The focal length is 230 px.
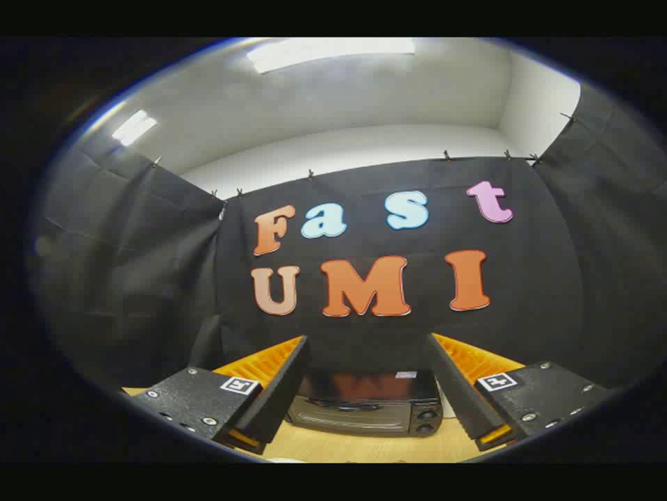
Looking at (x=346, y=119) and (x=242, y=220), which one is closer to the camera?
(x=242, y=220)

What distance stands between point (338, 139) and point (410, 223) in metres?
1.82

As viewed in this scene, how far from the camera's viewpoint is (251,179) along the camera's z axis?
225.6 centimetres

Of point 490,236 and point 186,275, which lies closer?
point 490,236

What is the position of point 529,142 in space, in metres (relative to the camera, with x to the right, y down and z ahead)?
(2.073, -1.438, 1.505)

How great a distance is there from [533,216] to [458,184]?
0.40 meters

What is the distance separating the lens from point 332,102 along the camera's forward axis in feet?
6.26

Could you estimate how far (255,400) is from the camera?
0.07 metres

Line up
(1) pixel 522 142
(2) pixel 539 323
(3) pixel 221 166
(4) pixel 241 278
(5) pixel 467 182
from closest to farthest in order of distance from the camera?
(2) pixel 539 323 < (5) pixel 467 182 < (4) pixel 241 278 < (1) pixel 522 142 < (3) pixel 221 166

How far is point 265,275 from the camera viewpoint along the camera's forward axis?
1.08m

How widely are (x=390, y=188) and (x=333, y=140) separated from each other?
1615mm

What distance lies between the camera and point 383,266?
88.9 cm

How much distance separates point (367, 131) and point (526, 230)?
2084 mm

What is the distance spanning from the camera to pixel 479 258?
76.1 cm

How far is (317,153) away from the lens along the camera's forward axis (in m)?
2.17

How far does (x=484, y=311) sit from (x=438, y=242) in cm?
36.9

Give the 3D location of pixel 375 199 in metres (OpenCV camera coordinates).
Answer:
(0.187, -0.270, 1.006)

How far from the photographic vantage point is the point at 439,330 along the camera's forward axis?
739 mm

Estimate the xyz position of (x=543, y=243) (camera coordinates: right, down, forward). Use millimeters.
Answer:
(885, -50, 661)

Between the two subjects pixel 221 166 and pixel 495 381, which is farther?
pixel 221 166

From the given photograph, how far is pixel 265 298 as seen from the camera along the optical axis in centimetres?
104.3

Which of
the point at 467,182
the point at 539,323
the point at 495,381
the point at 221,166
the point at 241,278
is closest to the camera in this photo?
the point at 495,381

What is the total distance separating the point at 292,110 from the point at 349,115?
638 mm
